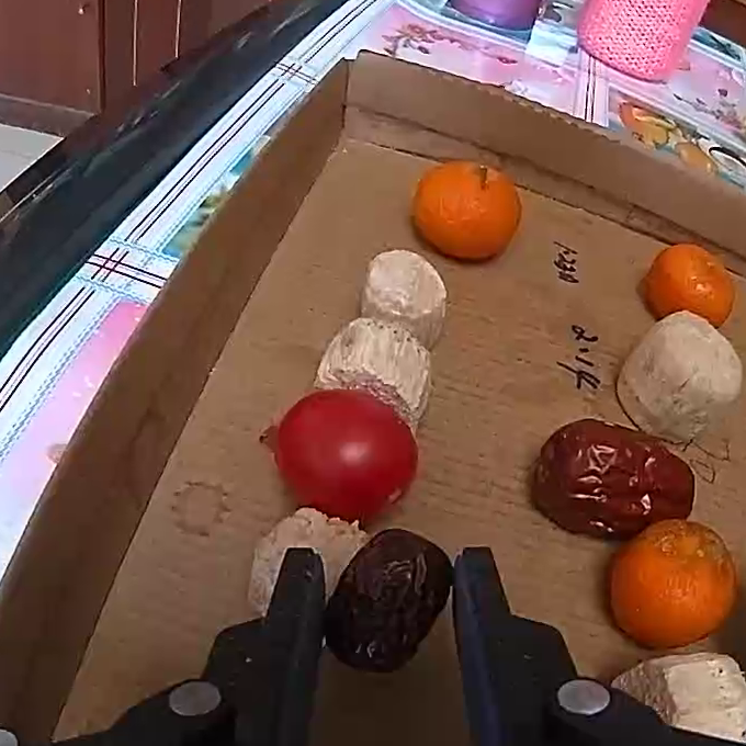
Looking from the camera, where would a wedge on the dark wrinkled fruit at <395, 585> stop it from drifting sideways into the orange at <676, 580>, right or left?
Right.
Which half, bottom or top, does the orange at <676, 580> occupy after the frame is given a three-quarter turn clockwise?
Top.
